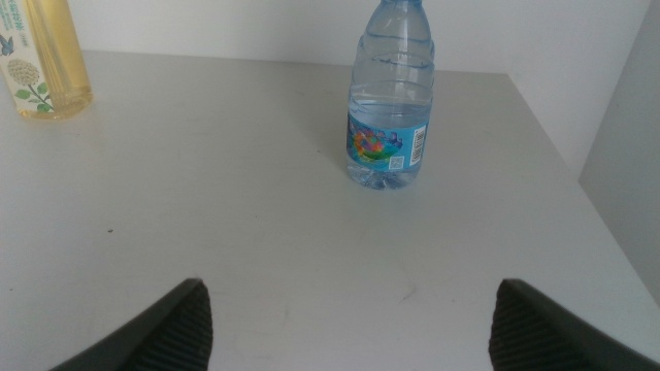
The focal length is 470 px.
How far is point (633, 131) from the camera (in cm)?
56.4
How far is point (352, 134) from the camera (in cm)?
37.4
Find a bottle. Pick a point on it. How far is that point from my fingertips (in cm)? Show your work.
Where the fingertips would meet: pixel (355, 309), depth ~ 11.9 cm
Bottle: pixel (390, 93), depth ~ 34.2 cm
Forward = object depth - fingertip depth = 34.2 - 11.9 = 22.3 cm
Right of the fingertips ~ 3.8 cm
Down from the fingertips ~ -9.9 cm
Distance = sqrt(forward**2 + right**2 + down**2) = sqrt(22.3**2 + 3.8**2 + (-9.9)**2) = 24.7 cm
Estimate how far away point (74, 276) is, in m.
0.30
